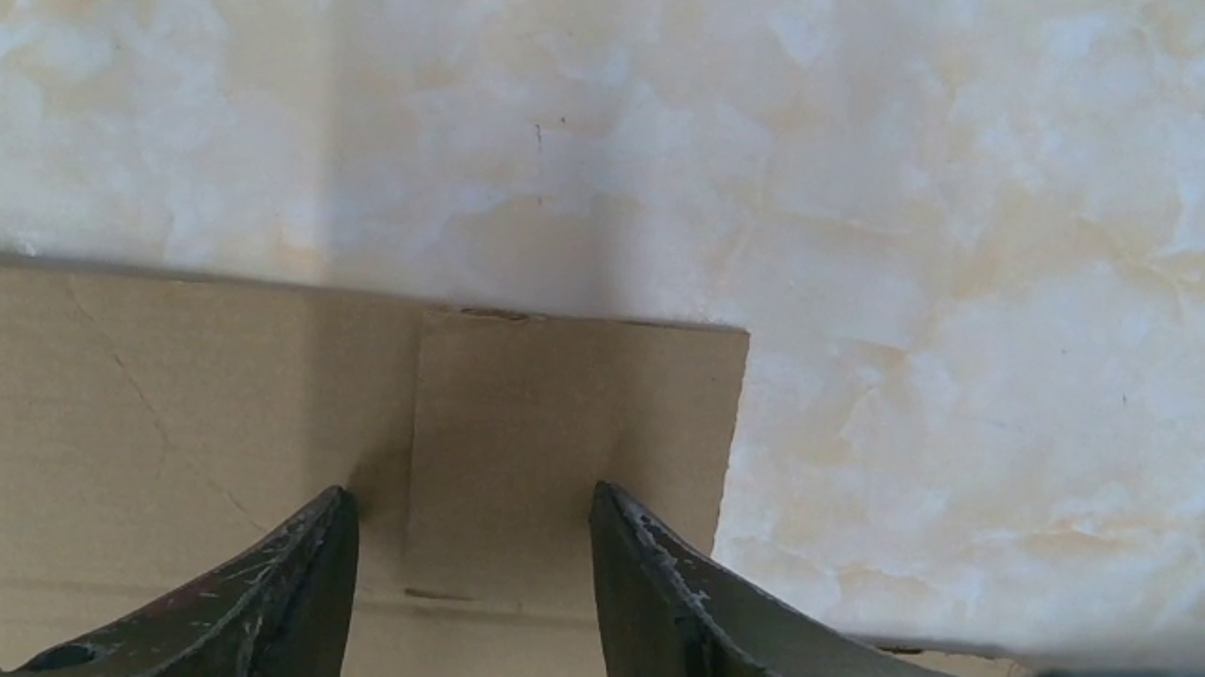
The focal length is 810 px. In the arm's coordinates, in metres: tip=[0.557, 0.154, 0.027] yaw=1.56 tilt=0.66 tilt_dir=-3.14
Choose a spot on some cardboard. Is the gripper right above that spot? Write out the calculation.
Cardboard: at (10, 439)
Going straight down, the gripper lands at: (474, 494)
Gap right in the picture ≈ -0.087 m
Gap up in the picture ≈ 0.010 m
Picture right, in the arm's axes = (cos(yaw), sin(yaw)) = (cos(1.56), sin(1.56)) = (0.011, 1.000)
Picture up, in the arm's axes = (-sin(yaw), cos(yaw)) = (-1.000, 0.011)
Move = gap right · picture right + gap up · picture up = -0.087 · (0.011, 1.000) + 0.010 · (-1.000, 0.011) = (-0.011, -0.087) m
Goal = tip + move = (0.557, 0.154) + (-0.011, -0.087) = (0.546, 0.067) m
Length of the move = √((-0.011)² + (-0.087)²) = 0.088 m
Lined up (within 0.02 m)? 0.088 ≥ 0.02, so no
